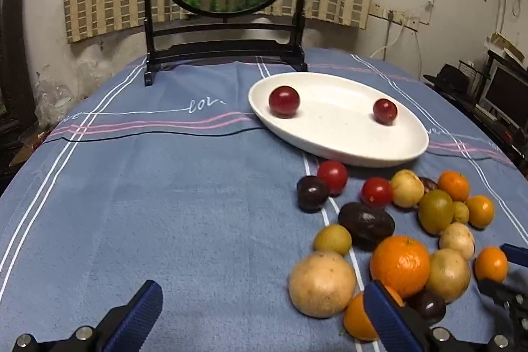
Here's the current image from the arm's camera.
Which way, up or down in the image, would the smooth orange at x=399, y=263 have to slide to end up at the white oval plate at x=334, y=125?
up
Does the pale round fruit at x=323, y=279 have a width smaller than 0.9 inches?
no
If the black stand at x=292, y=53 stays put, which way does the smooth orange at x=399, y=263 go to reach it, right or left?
left
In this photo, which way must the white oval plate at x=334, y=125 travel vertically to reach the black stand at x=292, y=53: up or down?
up
